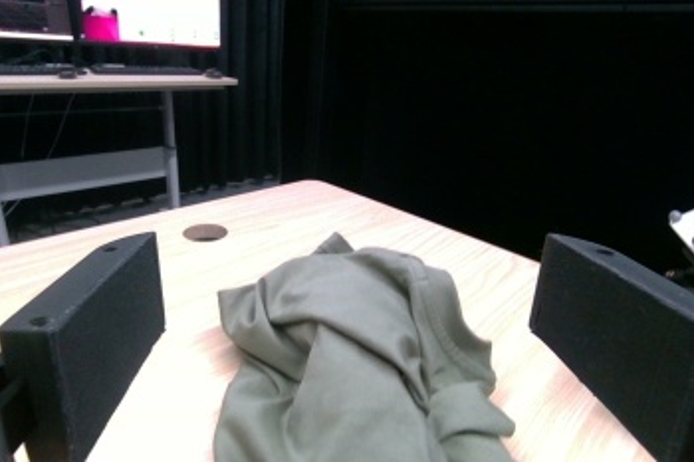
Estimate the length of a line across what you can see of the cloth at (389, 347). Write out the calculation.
Actual span ≈ 16.3 cm
Edge pixels: (238, 347), (490, 347)
Apparent span = 490 - 238 = 252 px
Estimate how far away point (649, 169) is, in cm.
98.5
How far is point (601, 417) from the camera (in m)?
0.275
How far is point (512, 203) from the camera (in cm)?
127.2
